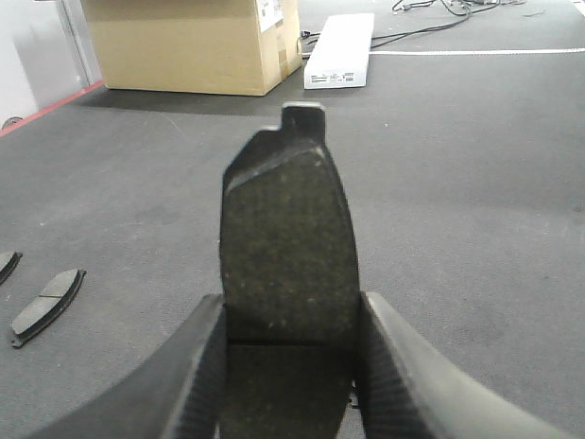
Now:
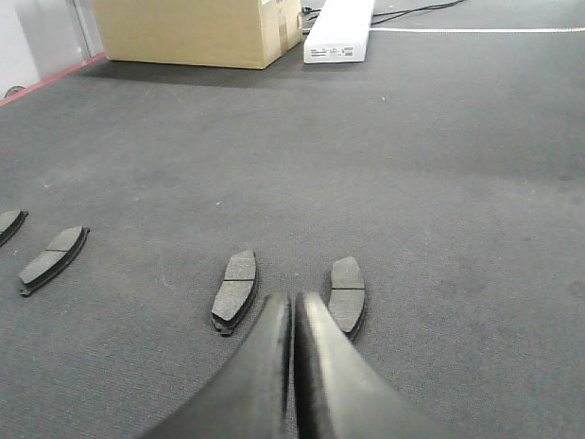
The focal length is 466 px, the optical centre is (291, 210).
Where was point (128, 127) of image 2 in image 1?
[126, 159]
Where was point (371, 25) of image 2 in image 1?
[371, 48]
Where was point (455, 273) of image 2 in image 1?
[471, 318]
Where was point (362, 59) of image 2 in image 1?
[363, 84]
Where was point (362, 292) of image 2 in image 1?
hidden
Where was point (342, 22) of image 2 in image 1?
[342, 46]
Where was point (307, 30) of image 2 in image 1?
[307, 55]
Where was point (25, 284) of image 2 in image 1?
[17, 335]
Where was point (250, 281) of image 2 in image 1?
hidden
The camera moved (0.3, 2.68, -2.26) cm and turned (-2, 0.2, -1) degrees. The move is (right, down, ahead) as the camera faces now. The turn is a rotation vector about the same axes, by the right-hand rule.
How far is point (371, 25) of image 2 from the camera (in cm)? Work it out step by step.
Same point in image 1: (371, 48)
Lens distortion: small
Corrected for the turn = (371, 48) rotated by (2, -0.2, 1) degrees = (373, 31)
Disparity in y = 31 - 25 = 6 px, too small to triangulate
Estimated depth ≈ 134.1 cm
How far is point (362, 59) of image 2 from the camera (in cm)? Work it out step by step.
Same point in image 1: (363, 84)
Lens distortion: small
Corrected for the turn = (363, 84) rotated by (2, -0.2, 1) degrees = (364, 68)
Disparity in y = 68 - 59 = 9 px, too small to triangulate
Estimated depth ≈ 107.3 cm
